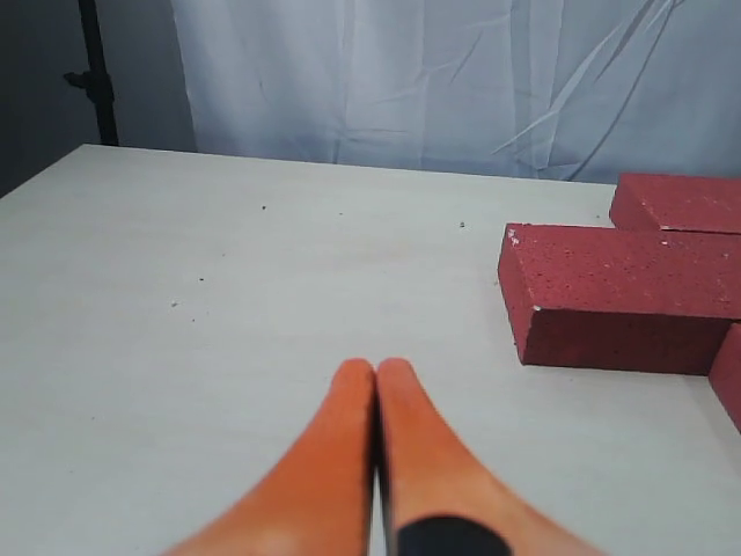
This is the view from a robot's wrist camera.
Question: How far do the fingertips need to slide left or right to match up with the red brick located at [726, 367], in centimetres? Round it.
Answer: Estimate: 23 centimetres right.

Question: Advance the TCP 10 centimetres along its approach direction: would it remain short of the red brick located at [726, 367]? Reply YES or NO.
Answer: YES

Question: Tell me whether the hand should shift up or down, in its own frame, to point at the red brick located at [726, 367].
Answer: It's down in the gripper's frame.

